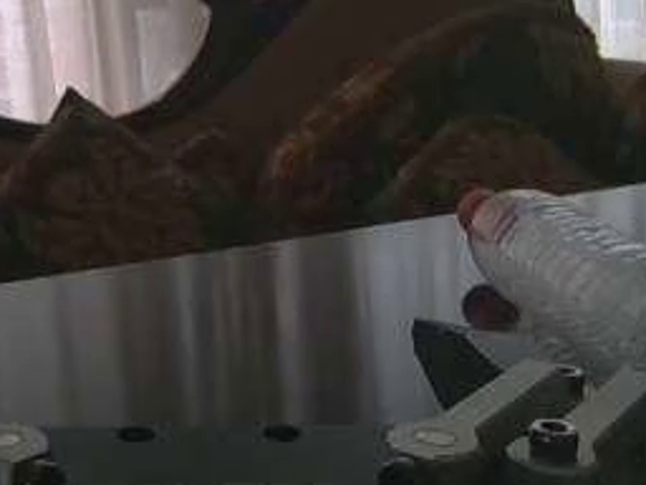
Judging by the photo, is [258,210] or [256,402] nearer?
[256,402]

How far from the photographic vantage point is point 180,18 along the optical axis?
2465 millimetres

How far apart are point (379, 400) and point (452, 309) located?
124mm

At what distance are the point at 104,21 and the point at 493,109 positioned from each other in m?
1.05

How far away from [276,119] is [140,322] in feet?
4.39

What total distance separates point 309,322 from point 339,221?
1.16 metres

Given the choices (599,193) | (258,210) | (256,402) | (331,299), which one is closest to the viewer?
(256,402)

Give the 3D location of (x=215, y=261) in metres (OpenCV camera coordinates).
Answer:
(-0.073, 0.012, 0.679)

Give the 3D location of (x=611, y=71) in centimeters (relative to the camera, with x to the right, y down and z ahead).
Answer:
(54.5, -33.3, 200.3)

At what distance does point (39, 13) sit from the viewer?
2.31m

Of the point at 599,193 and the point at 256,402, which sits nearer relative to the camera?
the point at 256,402

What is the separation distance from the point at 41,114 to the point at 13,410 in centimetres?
201.3

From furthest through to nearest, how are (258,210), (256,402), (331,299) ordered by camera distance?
(258,210)
(331,299)
(256,402)

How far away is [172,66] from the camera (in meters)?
2.49

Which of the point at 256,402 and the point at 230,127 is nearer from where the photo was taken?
the point at 256,402

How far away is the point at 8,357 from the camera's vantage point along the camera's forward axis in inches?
21.01

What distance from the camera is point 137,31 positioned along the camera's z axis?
2435 millimetres

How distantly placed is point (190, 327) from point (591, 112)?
4.796 ft

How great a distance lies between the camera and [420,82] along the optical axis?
182.4 cm

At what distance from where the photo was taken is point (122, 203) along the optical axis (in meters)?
1.54

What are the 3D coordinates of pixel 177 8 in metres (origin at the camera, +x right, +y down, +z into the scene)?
(-0.365, -0.593, 2.460)

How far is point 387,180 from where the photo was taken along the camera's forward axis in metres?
1.76

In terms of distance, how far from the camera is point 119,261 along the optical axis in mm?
1501
